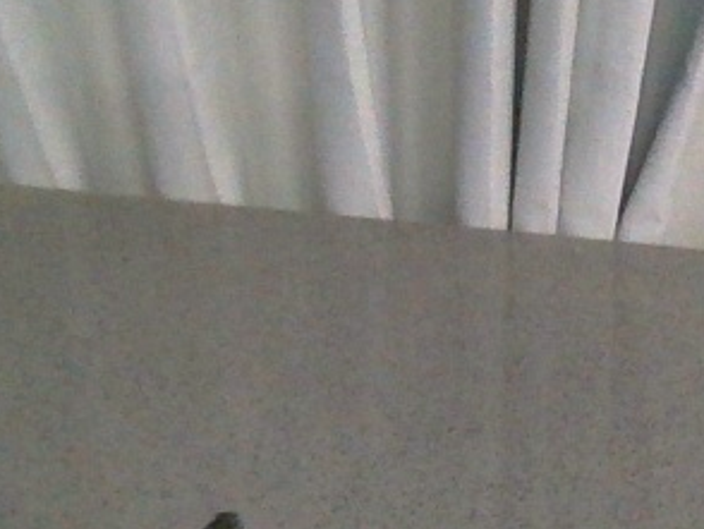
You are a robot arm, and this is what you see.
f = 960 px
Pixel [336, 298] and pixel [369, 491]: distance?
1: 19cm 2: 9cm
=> 1
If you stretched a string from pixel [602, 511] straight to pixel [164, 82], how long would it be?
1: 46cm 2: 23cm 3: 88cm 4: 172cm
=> 1
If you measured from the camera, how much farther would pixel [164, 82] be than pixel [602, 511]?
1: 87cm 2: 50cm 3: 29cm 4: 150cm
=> 3
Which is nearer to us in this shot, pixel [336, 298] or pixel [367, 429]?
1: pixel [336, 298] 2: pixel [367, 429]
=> 2
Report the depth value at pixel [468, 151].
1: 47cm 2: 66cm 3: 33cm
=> 2
